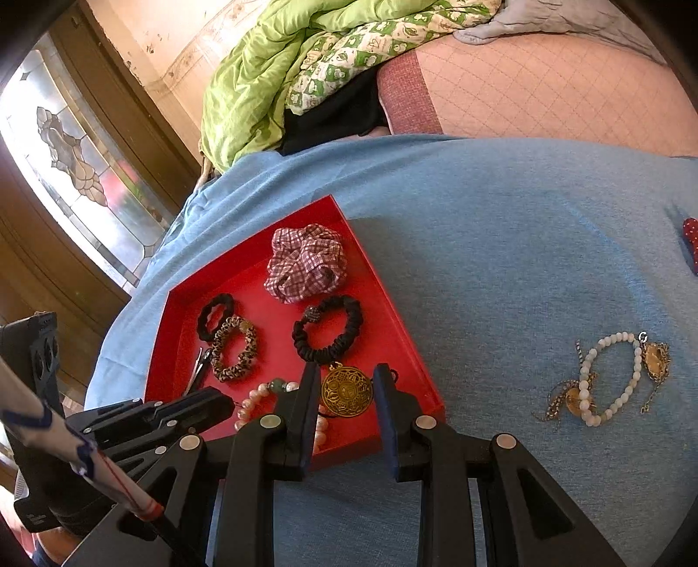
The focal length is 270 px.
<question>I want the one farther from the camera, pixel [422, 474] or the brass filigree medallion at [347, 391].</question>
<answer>the brass filigree medallion at [347, 391]</answer>
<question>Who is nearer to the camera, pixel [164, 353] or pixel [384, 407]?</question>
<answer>pixel [384, 407]</answer>
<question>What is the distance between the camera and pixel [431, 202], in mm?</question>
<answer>252 millimetres</answer>
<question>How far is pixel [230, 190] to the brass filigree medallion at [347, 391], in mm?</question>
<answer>557 millimetres</answer>
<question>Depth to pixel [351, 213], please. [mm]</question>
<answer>295 millimetres</answer>
